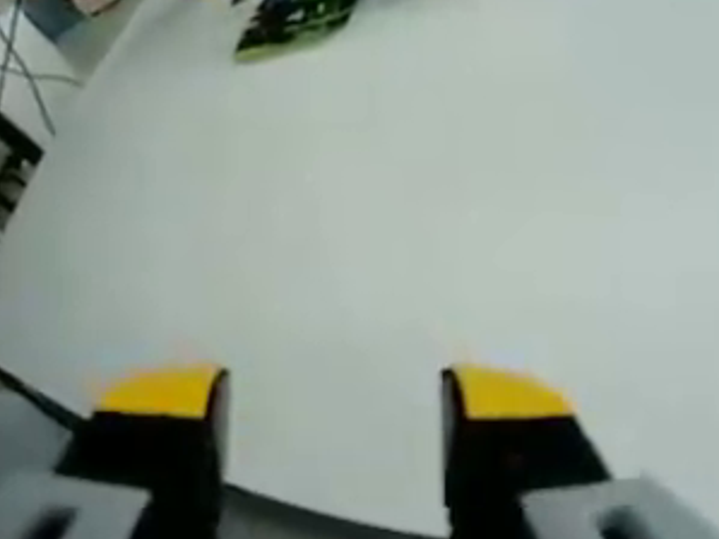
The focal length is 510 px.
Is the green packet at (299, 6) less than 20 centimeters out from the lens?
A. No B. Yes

A.

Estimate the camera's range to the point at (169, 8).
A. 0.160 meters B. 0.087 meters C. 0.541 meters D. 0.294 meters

C.

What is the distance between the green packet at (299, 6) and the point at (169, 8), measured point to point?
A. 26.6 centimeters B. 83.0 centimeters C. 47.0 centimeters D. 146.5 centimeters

A.

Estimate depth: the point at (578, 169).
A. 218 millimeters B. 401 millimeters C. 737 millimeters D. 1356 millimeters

A.

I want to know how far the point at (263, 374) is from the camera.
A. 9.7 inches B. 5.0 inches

A.

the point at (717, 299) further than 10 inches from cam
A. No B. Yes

A.

